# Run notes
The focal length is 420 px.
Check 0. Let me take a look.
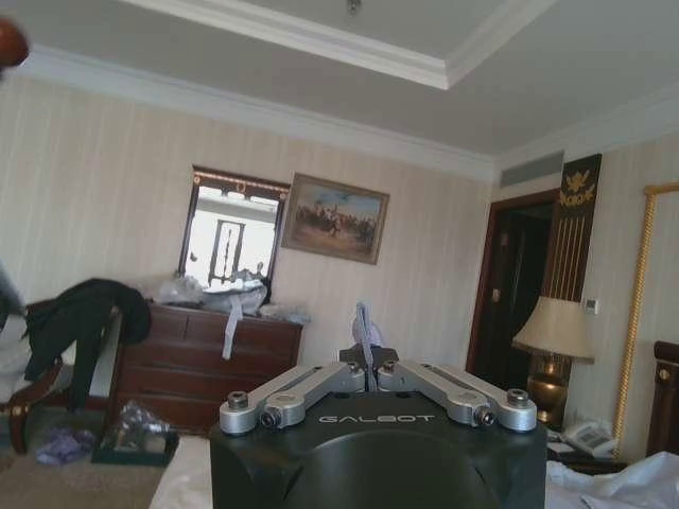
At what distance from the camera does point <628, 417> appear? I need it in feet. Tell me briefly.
Around 7.1 feet.
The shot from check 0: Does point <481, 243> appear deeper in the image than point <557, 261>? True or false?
true
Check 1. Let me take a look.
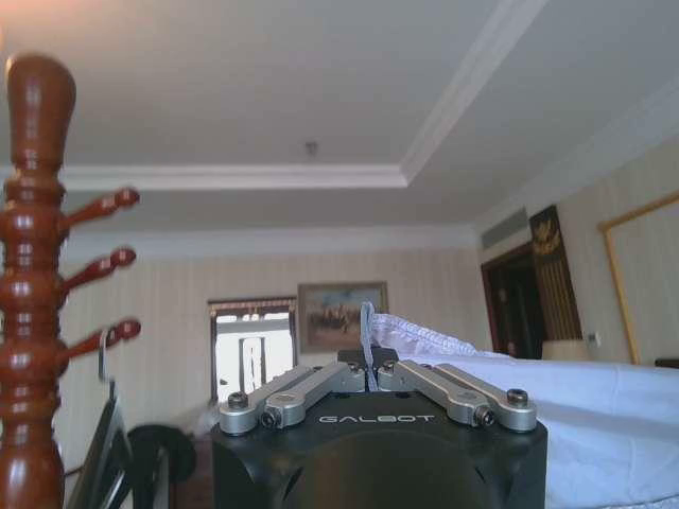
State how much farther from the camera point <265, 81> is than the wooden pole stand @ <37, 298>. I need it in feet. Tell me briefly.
By about 4.7 feet.
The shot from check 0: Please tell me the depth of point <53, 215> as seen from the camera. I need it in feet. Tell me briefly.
The depth is 9.9 feet.
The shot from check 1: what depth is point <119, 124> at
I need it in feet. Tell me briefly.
I'd say 7.3 feet.
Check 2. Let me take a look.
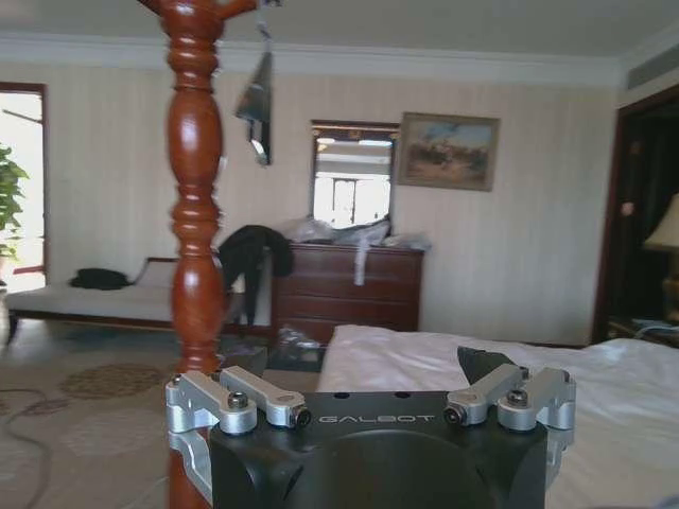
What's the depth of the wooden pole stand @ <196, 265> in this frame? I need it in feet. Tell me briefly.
Its depth is about 2.0 feet.
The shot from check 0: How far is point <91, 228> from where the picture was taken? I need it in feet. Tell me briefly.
10.1 feet, roughly.
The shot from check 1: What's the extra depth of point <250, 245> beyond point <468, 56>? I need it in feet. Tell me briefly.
By about 6.1 feet.
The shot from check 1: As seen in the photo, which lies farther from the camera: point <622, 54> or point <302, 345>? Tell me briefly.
Point <302, 345> is further away.
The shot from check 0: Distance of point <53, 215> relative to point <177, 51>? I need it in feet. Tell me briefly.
It comes to 4.9 feet.
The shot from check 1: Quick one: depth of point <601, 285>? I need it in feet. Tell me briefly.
Roughly 8.5 feet.
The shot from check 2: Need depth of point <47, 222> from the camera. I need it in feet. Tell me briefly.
About 12.4 feet from the camera.
